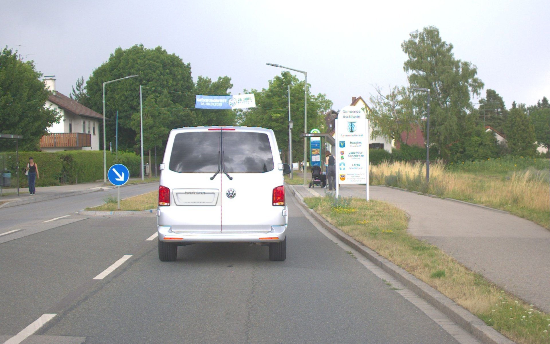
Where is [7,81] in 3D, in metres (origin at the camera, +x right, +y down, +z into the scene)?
(-11.41, -3.69, 42.08)

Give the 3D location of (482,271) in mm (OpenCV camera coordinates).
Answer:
(2763, 1344, 12970)

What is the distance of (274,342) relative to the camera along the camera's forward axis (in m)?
8.14

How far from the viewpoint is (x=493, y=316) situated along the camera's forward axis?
882 centimetres

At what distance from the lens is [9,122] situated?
42720mm

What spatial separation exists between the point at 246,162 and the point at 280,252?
1.30 meters

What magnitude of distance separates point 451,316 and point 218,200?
477 cm

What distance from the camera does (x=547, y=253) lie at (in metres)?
15.7

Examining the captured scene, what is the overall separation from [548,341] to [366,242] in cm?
901

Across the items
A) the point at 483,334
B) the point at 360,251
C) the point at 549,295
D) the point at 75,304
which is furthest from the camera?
the point at 360,251

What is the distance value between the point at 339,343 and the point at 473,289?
2.91 meters

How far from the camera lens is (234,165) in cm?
1340

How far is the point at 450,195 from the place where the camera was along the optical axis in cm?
3561

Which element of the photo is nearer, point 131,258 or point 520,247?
point 131,258

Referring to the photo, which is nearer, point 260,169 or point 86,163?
point 260,169

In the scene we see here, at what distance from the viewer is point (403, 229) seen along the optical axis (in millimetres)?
18928

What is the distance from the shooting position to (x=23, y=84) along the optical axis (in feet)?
140

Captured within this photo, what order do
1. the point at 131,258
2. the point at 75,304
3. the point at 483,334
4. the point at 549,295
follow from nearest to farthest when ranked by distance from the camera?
the point at 483,334 < the point at 75,304 < the point at 549,295 < the point at 131,258

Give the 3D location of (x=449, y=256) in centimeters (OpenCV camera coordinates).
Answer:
(256, 126, 1420)

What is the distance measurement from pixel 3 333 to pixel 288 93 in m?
68.4

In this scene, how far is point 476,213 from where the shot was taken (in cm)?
2590

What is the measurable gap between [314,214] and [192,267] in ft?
42.7

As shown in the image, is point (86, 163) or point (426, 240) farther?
point (86, 163)
